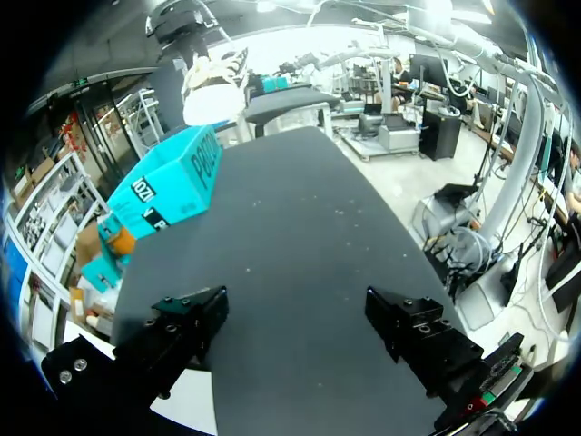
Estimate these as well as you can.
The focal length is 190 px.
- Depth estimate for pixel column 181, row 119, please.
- 4.4 feet
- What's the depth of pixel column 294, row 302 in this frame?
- 0.9 feet
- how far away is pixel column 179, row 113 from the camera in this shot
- 4.3 feet
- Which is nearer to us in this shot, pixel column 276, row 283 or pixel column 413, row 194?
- pixel column 276, row 283
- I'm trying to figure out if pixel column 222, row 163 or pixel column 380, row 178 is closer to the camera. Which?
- pixel column 222, row 163
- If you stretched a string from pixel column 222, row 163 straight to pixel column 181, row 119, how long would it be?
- 4.2 feet
